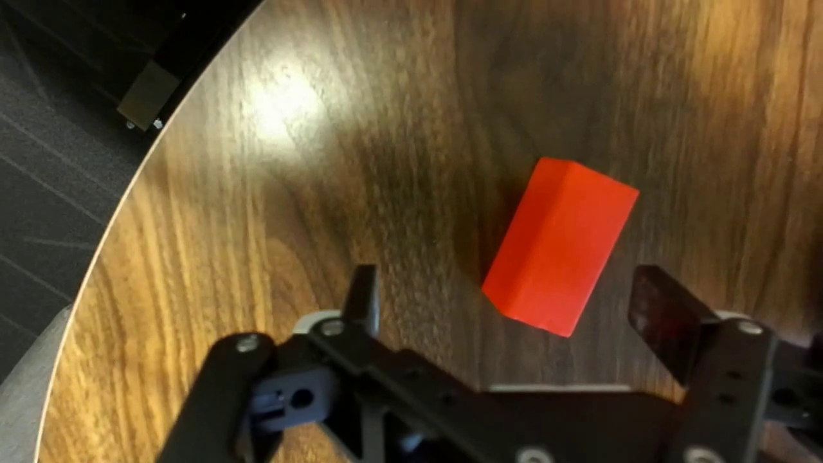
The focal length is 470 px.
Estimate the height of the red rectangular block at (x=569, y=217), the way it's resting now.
3.2 cm
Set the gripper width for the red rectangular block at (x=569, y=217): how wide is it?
3.9 cm
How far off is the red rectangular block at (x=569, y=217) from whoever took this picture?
16.6 cm
